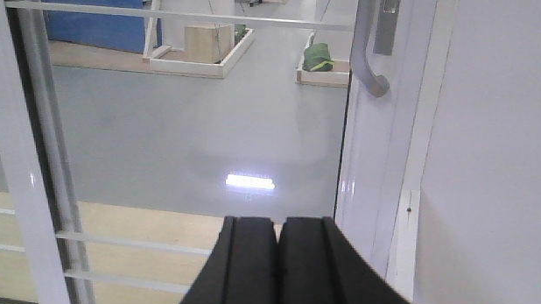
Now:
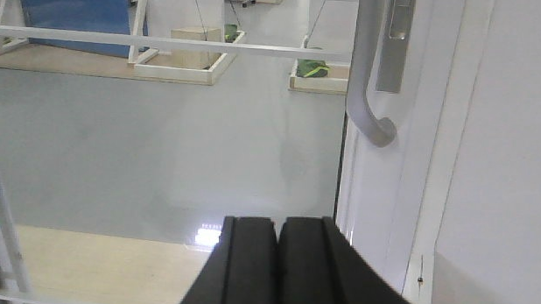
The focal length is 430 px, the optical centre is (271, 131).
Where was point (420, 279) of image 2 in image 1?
[409, 209]
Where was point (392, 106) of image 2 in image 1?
[386, 66]
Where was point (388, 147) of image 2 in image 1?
[383, 98]
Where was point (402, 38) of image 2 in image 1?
[393, 12]
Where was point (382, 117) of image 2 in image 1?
[379, 75]
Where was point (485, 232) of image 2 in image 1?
[460, 170]
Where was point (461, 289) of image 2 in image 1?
[442, 220]
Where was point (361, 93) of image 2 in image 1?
[361, 52]
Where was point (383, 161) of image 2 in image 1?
[379, 111]
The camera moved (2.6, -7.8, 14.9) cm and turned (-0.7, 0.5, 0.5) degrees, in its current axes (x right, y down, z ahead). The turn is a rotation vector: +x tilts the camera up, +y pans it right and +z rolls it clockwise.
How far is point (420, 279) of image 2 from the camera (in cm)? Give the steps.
Same point in image 1: (409, 209)
Lens distortion: small
Corrected for the turn = (409, 209) rotated by (0.7, -0.5, -0.5) degrees = (405, 202)
Shift in y = 202 - 279 = -77 px
Pixels from centre = 202 - 131 = 71 px
Depth = (focal length × move down - pixels from centre × move ahead) / shift = (430 × (-7.8) - 71 × 14.9) / (-77) = (-3354 - 1057.9) / (-77) = -4411.9 / (-77) = 57.3 cm
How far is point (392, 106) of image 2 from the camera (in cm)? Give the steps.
Same point in image 1: (386, 66)
Lens distortion: small
Corrected for the turn = (386, 66) rotated by (0.7, -0.5, -0.5) degrees = (382, 60)
Shift in y = 60 - 106 = -46 px
Pixels from centre = 60 - 131 = -71 px
Depth = (focal length × move down - pixels from centre × move ahead) / shift = (430 × (-7.8) - (-71) × 14.9) / (-46) = (-3354 - (-1057.9)) / (-46) = -2296.1 / (-46) = 49.9 cm
